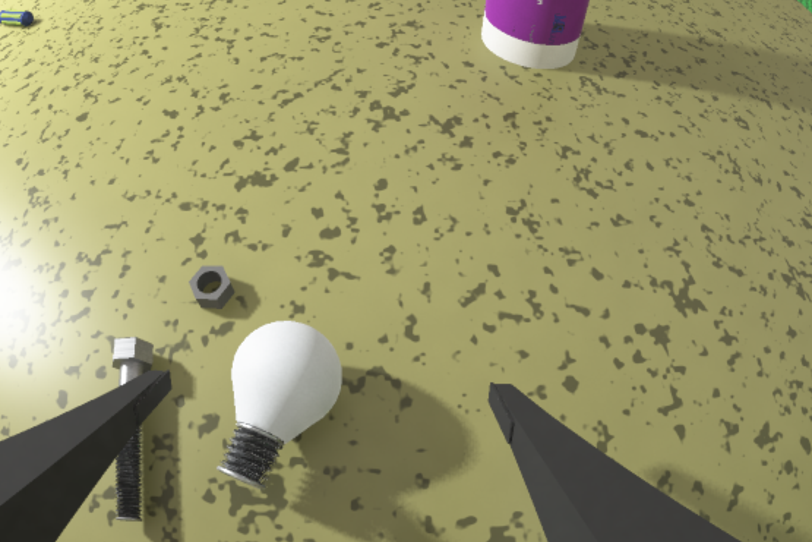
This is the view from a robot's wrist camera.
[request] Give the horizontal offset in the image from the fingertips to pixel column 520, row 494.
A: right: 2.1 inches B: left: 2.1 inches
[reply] A: right: 2.1 inches
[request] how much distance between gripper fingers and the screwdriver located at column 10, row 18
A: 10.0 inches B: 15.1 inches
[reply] B: 15.1 inches
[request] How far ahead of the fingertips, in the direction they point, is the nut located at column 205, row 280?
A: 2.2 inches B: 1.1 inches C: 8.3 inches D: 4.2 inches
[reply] A: 2.2 inches
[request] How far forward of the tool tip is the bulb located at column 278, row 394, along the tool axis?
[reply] 0.2 inches
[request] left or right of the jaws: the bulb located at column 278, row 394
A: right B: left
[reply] B: left
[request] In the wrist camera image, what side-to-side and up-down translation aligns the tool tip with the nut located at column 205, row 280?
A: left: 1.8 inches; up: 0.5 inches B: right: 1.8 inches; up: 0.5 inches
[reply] A: left: 1.8 inches; up: 0.5 inches
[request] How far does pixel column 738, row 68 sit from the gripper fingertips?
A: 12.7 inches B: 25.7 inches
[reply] A: 12.7 inches
